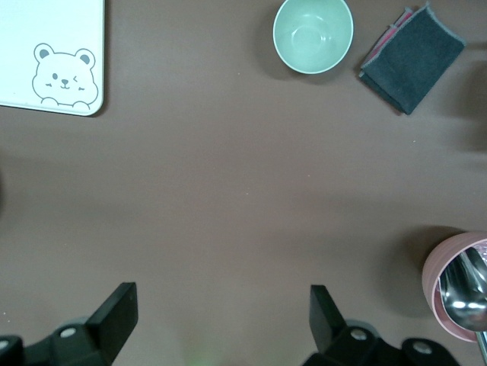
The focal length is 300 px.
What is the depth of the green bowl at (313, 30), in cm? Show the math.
Physical span ≈ 12.0 cm
Opposite edges: (273, 36), (352, 36)
Span in pixels = 352 − 273 = 79 px
Distance = focal length × physical span / span in pixels = 300 × 12.0 / 79 = 45.6 cm
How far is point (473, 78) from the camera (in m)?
0.497
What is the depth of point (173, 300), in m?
0.606
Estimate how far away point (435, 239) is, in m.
0.563
